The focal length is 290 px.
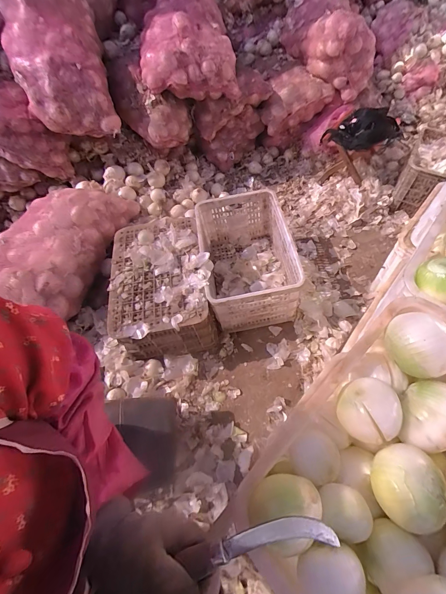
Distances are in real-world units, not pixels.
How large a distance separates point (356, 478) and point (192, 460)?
30.20 inches

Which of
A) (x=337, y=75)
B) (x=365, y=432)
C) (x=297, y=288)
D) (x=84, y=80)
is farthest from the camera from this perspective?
(x=337, y=75)

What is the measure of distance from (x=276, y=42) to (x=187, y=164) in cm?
100.5

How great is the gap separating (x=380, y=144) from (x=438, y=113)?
2.444 ft

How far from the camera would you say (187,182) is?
1524 millimetres

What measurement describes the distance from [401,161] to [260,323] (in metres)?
1.303

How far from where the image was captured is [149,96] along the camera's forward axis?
1.317 meters

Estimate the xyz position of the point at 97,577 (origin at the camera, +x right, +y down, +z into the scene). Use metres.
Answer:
(-0.103, 0.233, 0.257)

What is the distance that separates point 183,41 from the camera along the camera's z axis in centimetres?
120.5

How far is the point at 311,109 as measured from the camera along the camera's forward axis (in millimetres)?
1585

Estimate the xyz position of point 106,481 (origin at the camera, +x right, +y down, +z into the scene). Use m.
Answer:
(-0.108, 0.173, 0.285)

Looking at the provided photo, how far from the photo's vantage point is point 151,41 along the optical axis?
120.4cm

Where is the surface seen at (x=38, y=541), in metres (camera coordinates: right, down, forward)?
(-0.134, 0.179, 0.229)

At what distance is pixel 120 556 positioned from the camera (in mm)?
258

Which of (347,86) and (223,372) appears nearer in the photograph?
(223,372)

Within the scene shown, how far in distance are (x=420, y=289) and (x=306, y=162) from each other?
1.598m

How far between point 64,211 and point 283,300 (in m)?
0.950

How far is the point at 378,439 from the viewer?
31.1 cm

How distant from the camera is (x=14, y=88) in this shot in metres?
1.254

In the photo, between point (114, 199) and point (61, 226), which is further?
point (114, 199)

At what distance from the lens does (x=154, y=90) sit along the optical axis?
1.287m

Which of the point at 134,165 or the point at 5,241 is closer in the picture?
the point at 5,241

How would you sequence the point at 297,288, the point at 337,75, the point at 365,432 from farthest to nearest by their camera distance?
the point at 337,75
the point at 297,288
the point at 365,432
